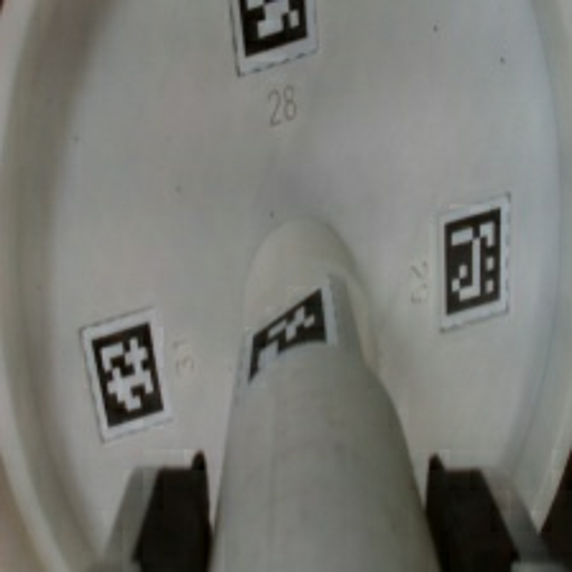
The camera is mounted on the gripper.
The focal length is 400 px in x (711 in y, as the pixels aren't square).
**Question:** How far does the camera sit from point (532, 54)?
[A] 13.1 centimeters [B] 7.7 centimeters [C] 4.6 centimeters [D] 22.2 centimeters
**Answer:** [A]

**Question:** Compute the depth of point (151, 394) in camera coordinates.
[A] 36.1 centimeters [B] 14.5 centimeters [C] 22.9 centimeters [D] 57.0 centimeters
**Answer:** [B]

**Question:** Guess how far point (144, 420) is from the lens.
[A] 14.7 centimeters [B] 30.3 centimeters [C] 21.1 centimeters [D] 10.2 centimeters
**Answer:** [A]

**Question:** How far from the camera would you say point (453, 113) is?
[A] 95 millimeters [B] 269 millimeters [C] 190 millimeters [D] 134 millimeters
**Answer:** [D]

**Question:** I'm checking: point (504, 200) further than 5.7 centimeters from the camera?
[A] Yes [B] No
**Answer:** [A]

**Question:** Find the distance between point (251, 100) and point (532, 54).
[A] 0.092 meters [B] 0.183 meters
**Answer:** [A]

